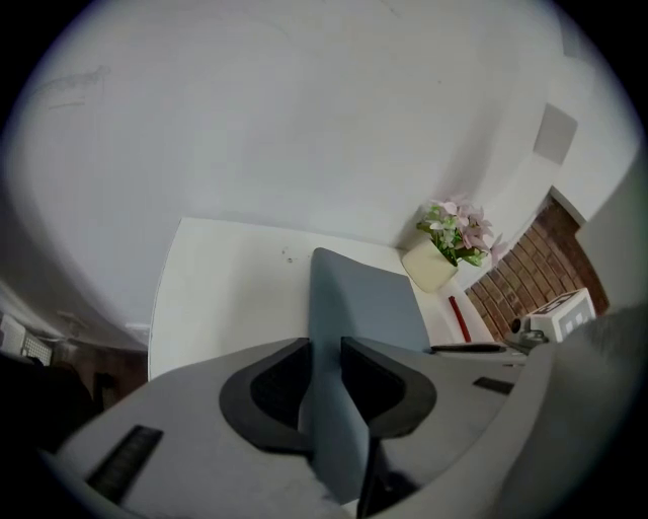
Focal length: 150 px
Query: Distance from the spot at (203, 262) to the grey book seen at (366, 298)?
Result: Approximately 159 millimetres
Query: Out of the spot at (259, 267) and the spot at (356, 156), which one is the farther away?
Result: The spot at (356, 156)
Query: What's the depth to the spot at (203, 262)?
Result: Approximately 115 millimetres
Query: How far away does the spot at (400, 174) sit from the point where this was shot?
Result: Approximately 211 millimetres
Query: Please tell me whether the spot at (357, 352) or the grey book seen at (366, 298) is farther from the camera.
Result: The grey book seen at (366, 298)
Query: whether the spot at (335, 145) is farther from the viewer than the spot at (273, 121)
Reply YES or NO.
Result: YES
